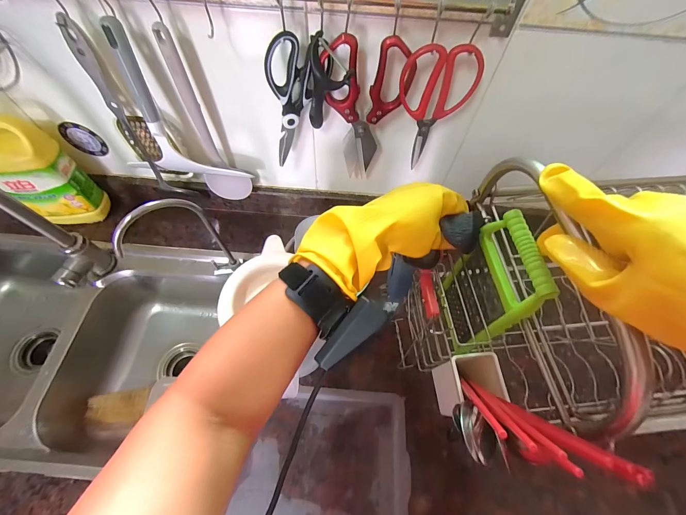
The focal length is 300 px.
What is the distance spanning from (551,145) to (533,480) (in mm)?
553

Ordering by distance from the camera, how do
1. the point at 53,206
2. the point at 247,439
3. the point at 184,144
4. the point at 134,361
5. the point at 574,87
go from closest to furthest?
the point at 247,439 → the point at 574,87 → the point at 184,144 → the point at 53,206 → the point at 134,361

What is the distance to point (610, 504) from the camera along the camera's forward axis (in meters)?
0.453

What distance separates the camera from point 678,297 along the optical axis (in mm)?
151

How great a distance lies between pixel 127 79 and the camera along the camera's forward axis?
399 mm

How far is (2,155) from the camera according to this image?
0.495 meters

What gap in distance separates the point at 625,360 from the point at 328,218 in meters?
0.231

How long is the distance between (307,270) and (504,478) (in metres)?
0.480

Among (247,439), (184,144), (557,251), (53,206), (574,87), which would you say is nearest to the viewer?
(557,251)

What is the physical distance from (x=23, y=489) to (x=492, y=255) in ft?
2.411

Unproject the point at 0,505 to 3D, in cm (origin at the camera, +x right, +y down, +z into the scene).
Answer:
(-49.2, 35.7, 43.4)

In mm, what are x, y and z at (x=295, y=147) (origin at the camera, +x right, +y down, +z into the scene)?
(-85, -195, 537)

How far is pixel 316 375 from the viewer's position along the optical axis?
52.6cm

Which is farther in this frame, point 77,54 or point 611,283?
point 77,54

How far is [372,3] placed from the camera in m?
0.352

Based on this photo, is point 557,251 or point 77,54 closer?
point 557,251

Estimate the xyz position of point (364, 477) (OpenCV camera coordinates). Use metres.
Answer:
(0.033, 0.336, 0.462)

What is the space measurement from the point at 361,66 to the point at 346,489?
2.005ft

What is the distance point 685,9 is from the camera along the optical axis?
0.336 metres

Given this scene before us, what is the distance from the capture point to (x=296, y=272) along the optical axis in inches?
10.17

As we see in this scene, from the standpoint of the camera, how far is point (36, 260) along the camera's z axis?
0.782 m

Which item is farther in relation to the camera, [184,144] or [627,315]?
[184,144]

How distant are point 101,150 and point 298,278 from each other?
1.907ft
